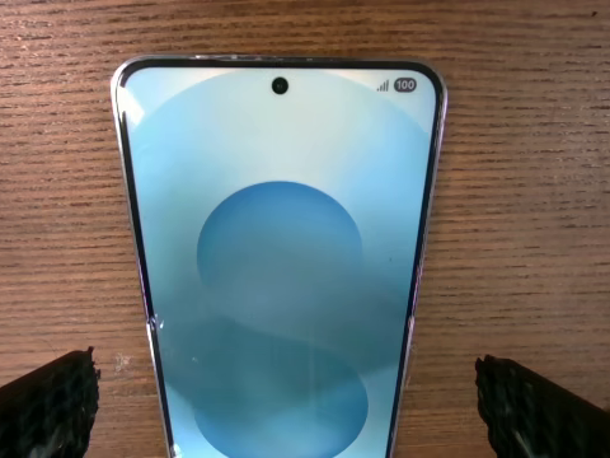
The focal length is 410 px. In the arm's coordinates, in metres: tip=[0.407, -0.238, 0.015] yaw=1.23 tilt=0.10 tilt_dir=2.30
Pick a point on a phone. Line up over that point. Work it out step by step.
Phone: at (280, 148)
Going straight down, the gripper lands at: (289, 324)
Offset right in the picture ≈ -0.003 m
Offset up in the picture ≈ 0.049 m
Picture right, in the arm's axes = (cos(yaw), sin(yaw)) = (cos(1.23), sin(1.23)) = (0.334, 0.942)
Picture up, in the arm's axes = (-sin(yaw), cos(yaw)) = (-0.942, 0.334)
Move = offset right * picture right + offset up * picture up = -0.003 * (0.334, 0.942) + 0.049 * (-0.942, 0.334) = (-0.047, 0.014) m
New position = tip + move = (0.407, -0.238) + (-0.047, 0.014) = (0.360, -0.224) m
Length of the move = sqrt((-0.047)^2 + 0.014^2) = 0.049 m
Lined up before the move (within 0.02 m)? 0.049 >= 0.02, so no
